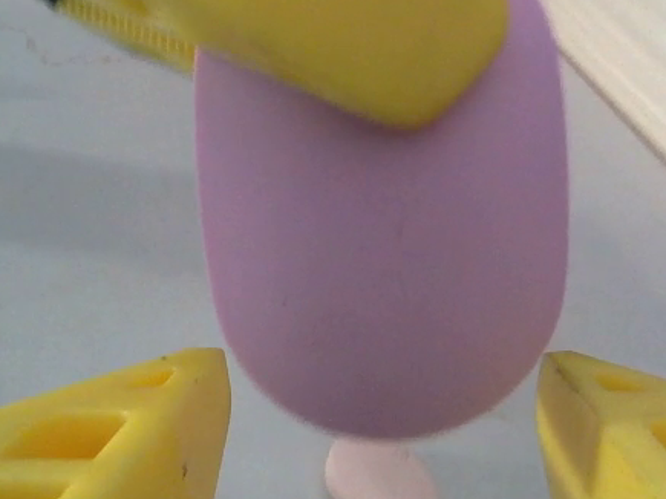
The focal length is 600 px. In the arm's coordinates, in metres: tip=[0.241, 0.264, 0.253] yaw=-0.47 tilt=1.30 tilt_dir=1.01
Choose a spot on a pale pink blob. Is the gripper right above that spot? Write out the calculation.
Pale pink blob: at (378, 489)
Where the gripper would land: (383, 379)
Error right in the image ≈ 0.076 m
Error up in the image ≈ 0.068 m, ignoring height (the point only appears below the landing spot because of the viewpoint)
Image right, in the arm's axes = (cos(yaw), sin(yaw)) = (cos(-0.47), sin(-0.47)) = (0.892, -0.453)
Image up, in the arm's axes = (-sin(yaw), cos(yaw)) = (0.453, 0.892)
Move = error right · image right + error up · image up = 0.076 · (0.892, -0.453) + 0.068 · (0.453, 0.892) = (0.099, 0.026) m
Goal = tip + move = (0.241, 0.264) + (0.099, 0.026) = (0.340, 0.290) m
Distance to move = √(0.099² + 0.026²) = 0.102 m
Lined up (within 0.02 m)? 0.102 ≥ 0.02, so no
